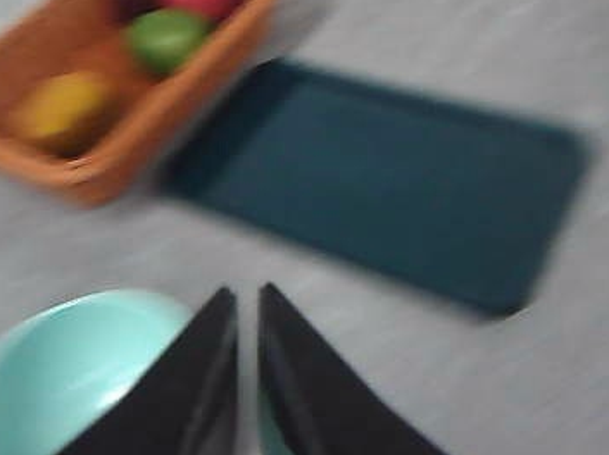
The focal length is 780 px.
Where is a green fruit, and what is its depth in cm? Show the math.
Location: (163, 37)
Opposite edges: (139, 61), (188, 12)
Size in the image = sqrt((188 - 139)**2 + (61 - 12)**2) = 69 px
Real size ~ 5.5 cm
Distance = focal length * real size / size in the image = 780 * 5.5 / 69 = 62.2 cm
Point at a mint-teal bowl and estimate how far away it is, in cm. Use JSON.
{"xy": [54, 369], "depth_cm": 42.8}
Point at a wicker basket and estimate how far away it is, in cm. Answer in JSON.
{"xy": [69, 33], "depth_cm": 68.2}
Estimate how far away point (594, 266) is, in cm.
45.7
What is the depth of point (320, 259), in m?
0.494
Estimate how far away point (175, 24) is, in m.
0.615
